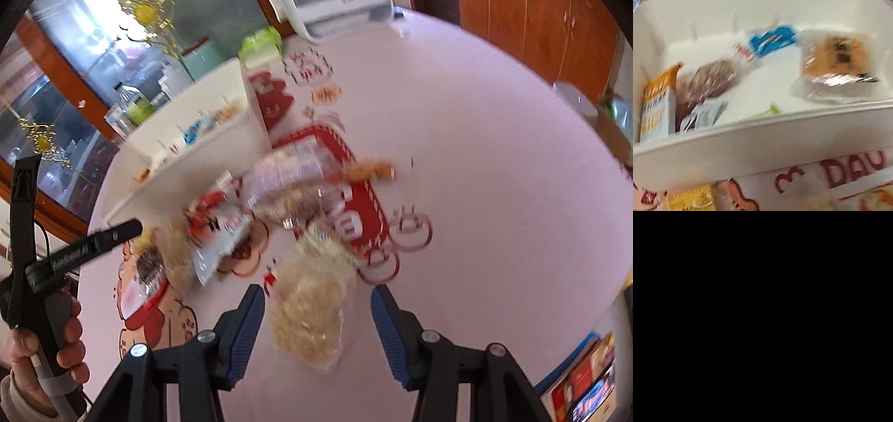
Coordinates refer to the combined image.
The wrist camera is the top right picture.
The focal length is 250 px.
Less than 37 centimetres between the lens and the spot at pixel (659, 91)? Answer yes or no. Yes
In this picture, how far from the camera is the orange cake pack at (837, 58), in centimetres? Around 25.7 centimetres
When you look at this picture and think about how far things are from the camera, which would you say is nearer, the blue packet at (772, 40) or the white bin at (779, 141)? The white bin
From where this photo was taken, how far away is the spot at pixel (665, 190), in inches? Around 8.2 inches
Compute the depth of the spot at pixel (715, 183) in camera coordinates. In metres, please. Around 0.217 metres
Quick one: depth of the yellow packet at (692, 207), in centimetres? Around 18.4 centimetres
